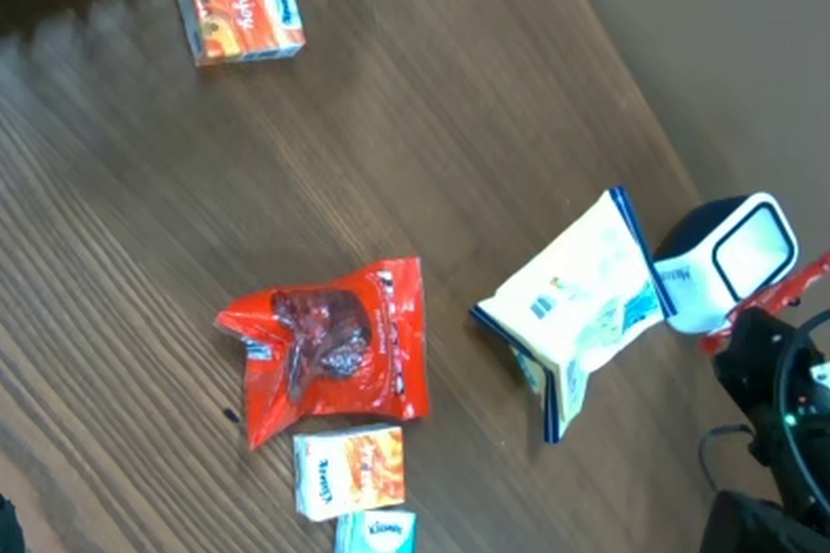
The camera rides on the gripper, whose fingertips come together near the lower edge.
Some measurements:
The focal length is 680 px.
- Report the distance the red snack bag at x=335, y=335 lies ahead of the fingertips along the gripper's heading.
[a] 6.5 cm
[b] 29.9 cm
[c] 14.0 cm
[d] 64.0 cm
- [b]
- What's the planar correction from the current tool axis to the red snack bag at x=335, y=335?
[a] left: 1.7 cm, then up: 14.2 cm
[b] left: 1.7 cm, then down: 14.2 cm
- [b]
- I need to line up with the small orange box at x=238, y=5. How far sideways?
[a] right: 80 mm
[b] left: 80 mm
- [b]
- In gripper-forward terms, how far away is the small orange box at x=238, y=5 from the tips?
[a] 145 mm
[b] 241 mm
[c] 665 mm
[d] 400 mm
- [d]
